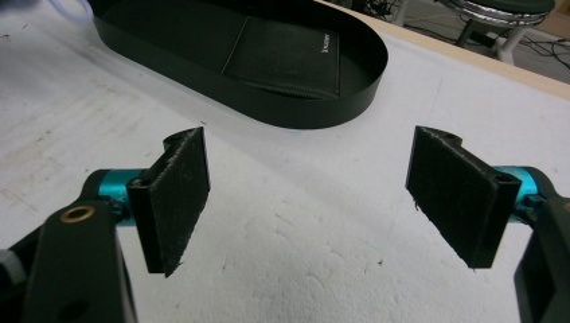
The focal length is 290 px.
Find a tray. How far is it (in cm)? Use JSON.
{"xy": [303, 109], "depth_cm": 21.0}
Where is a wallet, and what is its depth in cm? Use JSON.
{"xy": [289, 57], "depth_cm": 26.8}
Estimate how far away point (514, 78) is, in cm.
31.7
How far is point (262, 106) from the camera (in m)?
0.215
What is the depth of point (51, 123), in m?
0.206
